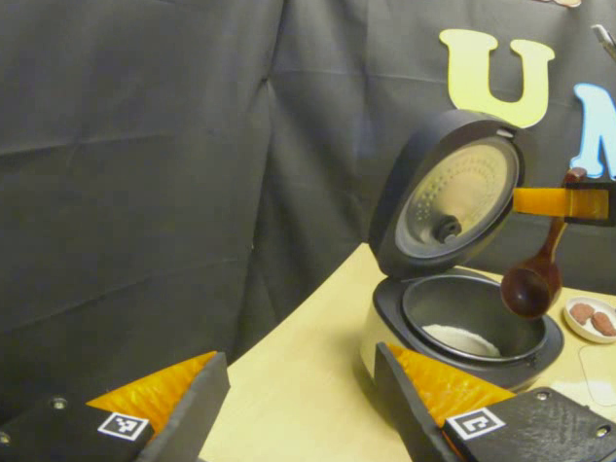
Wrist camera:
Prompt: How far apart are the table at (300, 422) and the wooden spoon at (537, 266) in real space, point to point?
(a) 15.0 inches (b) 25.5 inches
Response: a

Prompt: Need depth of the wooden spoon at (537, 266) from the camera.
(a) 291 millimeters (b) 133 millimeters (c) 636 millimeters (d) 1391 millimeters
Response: a

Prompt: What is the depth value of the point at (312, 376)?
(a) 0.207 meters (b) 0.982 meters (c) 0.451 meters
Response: c

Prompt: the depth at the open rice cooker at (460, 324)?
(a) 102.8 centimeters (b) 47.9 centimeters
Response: b

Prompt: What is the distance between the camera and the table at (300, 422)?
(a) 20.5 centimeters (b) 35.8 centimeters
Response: b

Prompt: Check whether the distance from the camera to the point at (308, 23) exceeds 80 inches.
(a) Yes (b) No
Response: b

